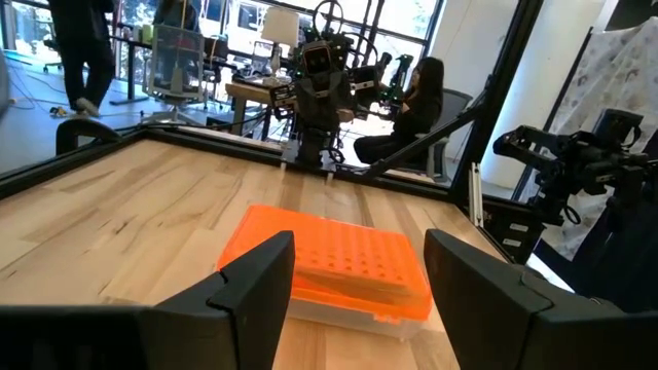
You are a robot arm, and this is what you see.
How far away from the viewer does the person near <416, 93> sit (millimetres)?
Roughly 2539 millimetres.

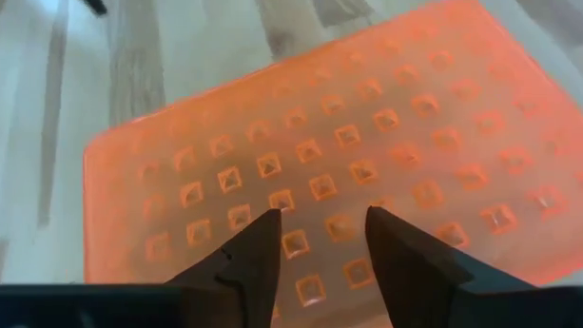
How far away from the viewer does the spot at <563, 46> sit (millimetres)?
Roughly 183 millimetres.

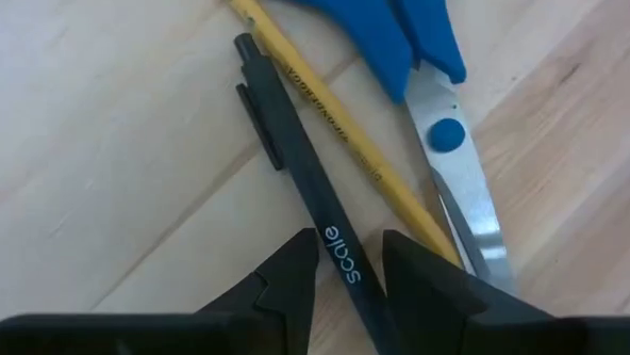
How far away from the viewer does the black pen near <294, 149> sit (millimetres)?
Roughly 102 millimetres.

